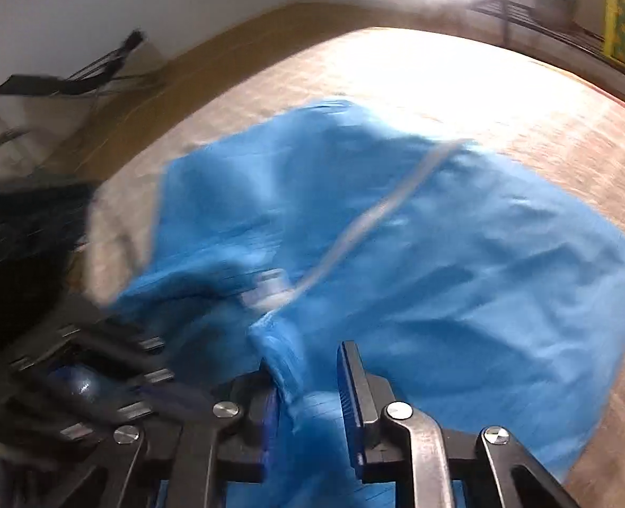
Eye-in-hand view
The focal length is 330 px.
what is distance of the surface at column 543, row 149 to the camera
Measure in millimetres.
It's roughly 217 millimeters from the lens.

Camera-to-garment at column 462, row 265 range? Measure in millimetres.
Maybe 169 millimeters.

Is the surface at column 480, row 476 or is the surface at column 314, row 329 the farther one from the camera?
The surface at column 314, row 329 lies farther out.

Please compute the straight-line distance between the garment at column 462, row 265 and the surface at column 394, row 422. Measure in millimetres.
My estimate is 118 millimeters.

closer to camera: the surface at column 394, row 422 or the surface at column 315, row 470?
The surface at column 394, row 422, I think.

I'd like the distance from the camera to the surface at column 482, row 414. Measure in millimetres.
123 millimeters or so.

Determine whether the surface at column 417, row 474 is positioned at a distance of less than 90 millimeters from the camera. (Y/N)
Y

